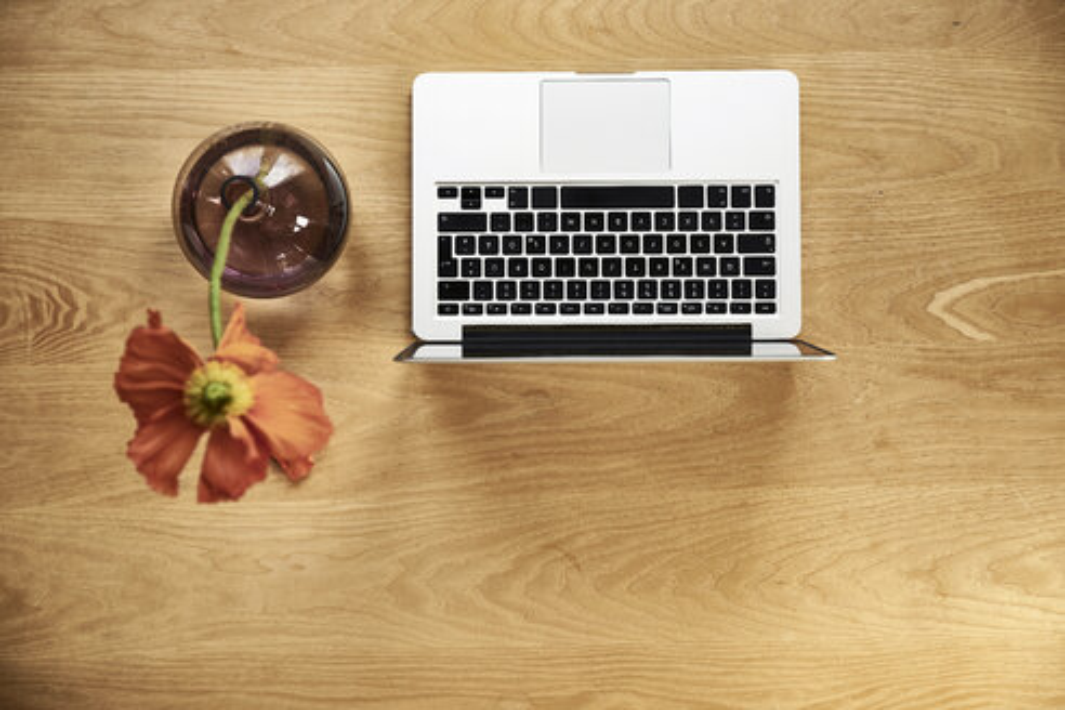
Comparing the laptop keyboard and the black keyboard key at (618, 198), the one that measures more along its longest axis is the laptop keyboard.
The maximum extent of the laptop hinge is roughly 23 cm.
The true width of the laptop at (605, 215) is 30 cm.
